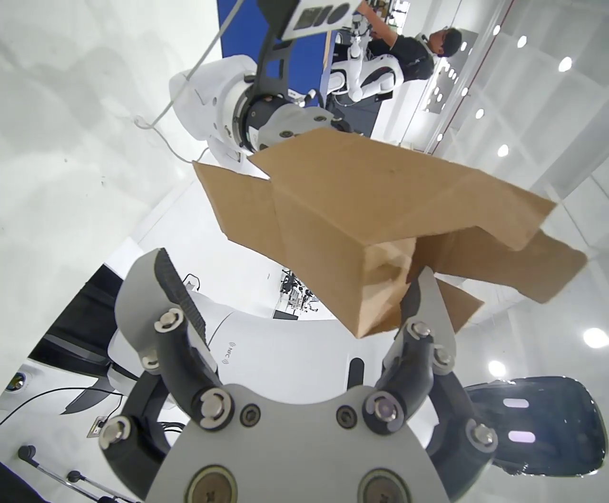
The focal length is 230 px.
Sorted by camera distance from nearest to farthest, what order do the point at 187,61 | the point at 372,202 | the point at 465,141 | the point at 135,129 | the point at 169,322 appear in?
the point at 169,322 → the point at 372,202 → the point at 135,129 → the point at 187,61 → the point at 465,141

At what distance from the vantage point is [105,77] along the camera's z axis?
0.833 ft

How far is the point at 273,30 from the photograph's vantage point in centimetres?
13.7

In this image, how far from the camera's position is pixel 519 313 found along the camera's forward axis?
167.54 inches

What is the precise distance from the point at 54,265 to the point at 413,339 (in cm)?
38.3

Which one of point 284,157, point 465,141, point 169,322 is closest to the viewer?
point 169,322

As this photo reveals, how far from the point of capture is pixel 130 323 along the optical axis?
0.262 ft

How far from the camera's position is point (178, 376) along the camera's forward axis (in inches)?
2.69

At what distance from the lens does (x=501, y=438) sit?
341 millimetres

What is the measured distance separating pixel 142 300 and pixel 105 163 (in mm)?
315

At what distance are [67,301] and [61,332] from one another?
57.7 cm

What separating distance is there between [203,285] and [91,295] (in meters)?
1.530

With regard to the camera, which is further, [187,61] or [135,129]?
[187,61]

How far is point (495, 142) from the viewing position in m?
4.856

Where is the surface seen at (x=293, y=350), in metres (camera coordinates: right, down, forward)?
(-0.005, 0.167, 0.409)

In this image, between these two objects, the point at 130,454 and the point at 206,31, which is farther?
the point at 206,31

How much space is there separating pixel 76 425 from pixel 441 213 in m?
1.876

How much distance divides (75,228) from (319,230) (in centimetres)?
33.5

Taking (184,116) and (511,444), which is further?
(511,444)

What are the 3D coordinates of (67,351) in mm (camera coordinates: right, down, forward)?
(-783, 319, 721)

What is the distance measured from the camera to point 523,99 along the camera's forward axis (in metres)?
4.242

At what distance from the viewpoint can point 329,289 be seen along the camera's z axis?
134 millimetres

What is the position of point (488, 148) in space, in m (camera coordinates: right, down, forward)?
(4.475, -2.549, 5.038)
